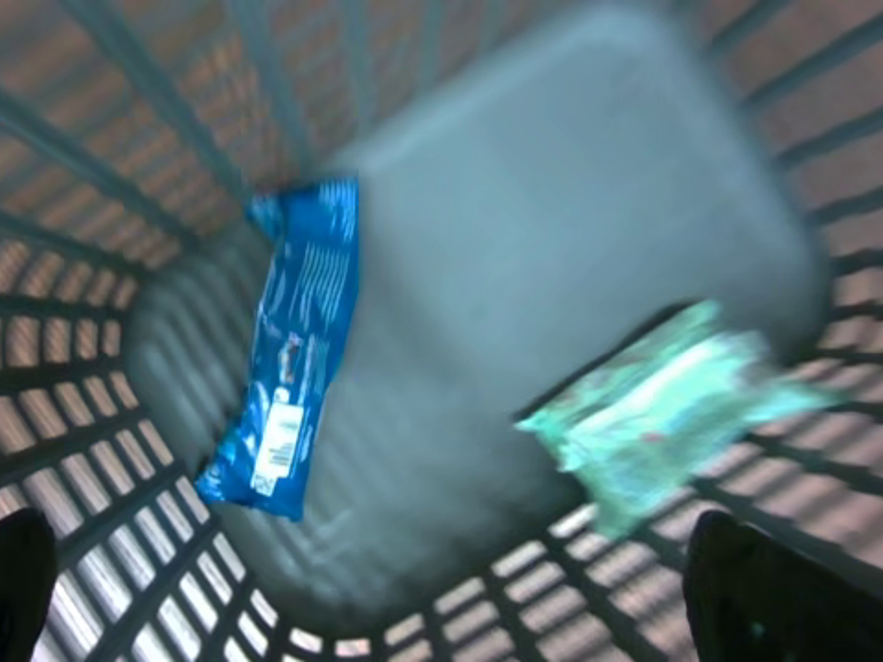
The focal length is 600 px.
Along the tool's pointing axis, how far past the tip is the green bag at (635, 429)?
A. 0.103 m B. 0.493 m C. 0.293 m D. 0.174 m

D

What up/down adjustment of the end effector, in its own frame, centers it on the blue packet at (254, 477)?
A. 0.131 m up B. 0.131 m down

B

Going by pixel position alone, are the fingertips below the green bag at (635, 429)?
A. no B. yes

B

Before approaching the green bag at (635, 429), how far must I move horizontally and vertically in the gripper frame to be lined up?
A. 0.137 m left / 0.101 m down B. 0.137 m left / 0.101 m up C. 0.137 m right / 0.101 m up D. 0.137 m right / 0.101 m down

D

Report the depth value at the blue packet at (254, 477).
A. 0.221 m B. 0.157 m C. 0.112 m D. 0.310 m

D

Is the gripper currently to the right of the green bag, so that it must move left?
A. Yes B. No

B

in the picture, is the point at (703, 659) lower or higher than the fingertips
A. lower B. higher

A

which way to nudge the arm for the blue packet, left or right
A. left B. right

A

